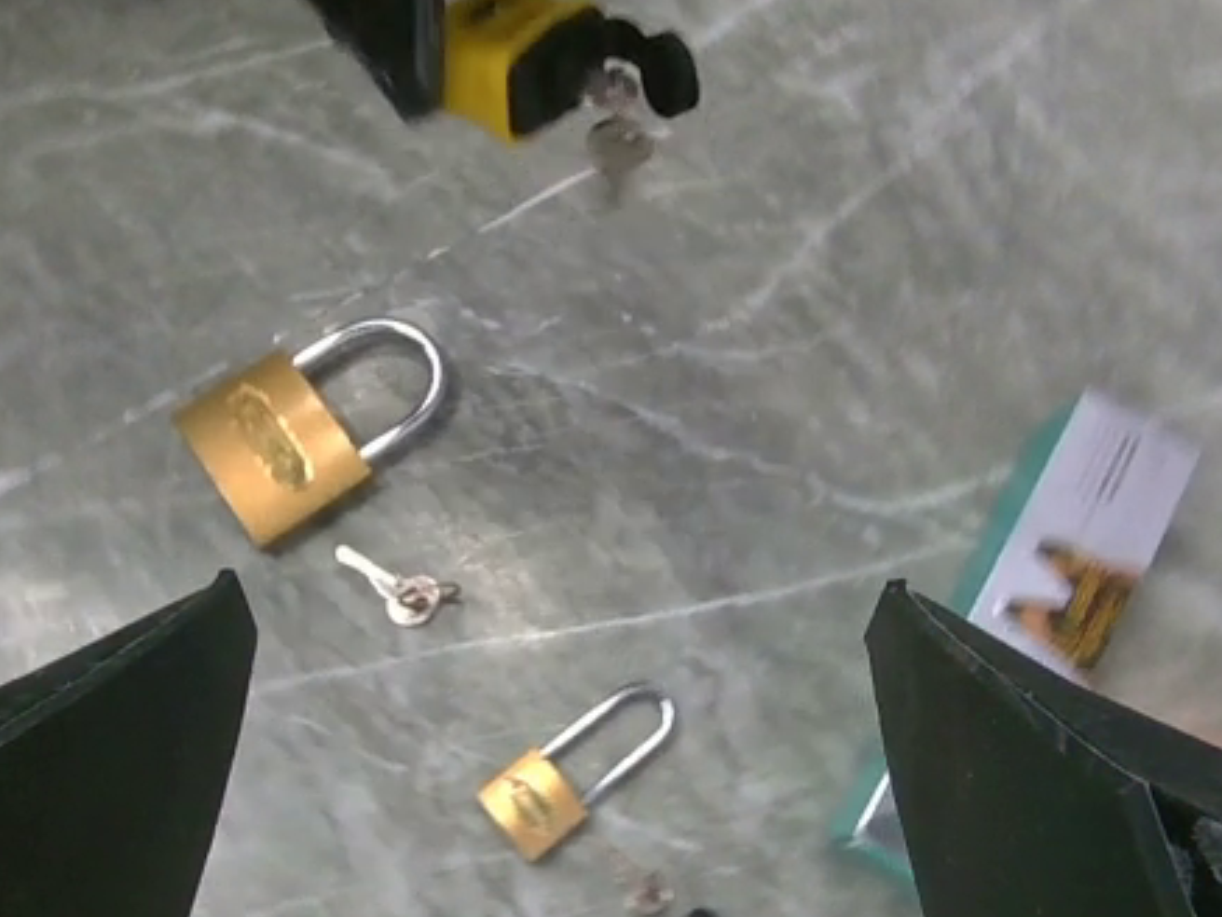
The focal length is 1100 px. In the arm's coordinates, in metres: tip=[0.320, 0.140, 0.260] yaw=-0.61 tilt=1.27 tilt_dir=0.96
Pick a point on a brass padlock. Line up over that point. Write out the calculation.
Brass padlock: pixel (267, 434)
Spot straight below the gripper: (586, 811)
Error right in the image ≈ -0.122 m
Error up in the image ≈ 0.134 m
Image right, in the arm's axes = (cos(yaw), sin(yaw)) = (cos(-0.61), sin(-0.61)) = (0.820, -0.573)
Image up, in the arm's axes = (-sin(yaw), cos(yaw)) = (0.573, 0.820)
Move = error right · image right + error up · image up = -0.122 · (0.820, -0.573) + 0.134 · (0.573, 0.820) = (-0.023, 0.180) m
New position = tip + move = (0.320, 0.140) + (-0.023, 0.180) = (0.297, 0.320) m
Distance to move = √((-0.023)² + 0.180²) = 0.181 m
Already lined up (within 0.02 m)? 0.181 ≥ 0.02, so no
